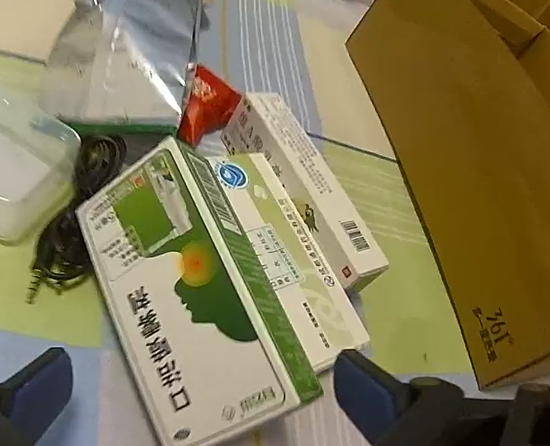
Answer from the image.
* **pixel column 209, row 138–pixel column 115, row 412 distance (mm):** 178
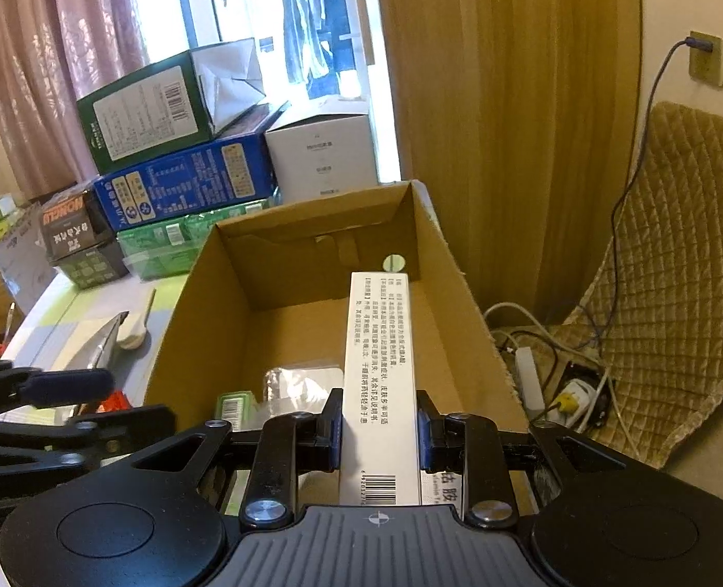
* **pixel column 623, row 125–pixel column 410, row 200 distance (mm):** 573
